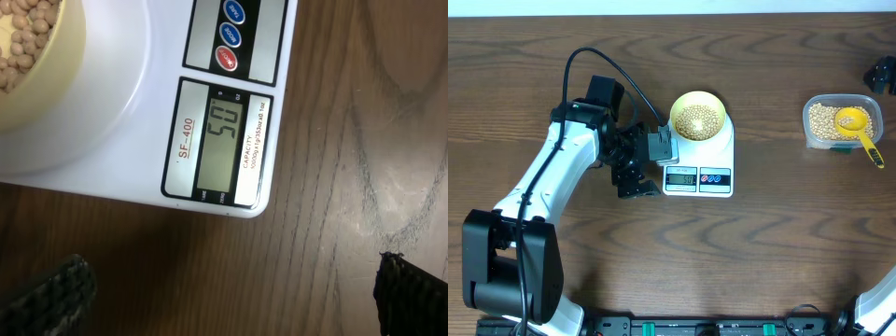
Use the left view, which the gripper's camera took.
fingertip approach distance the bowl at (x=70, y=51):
6.3 centimetres
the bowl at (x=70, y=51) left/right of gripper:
left
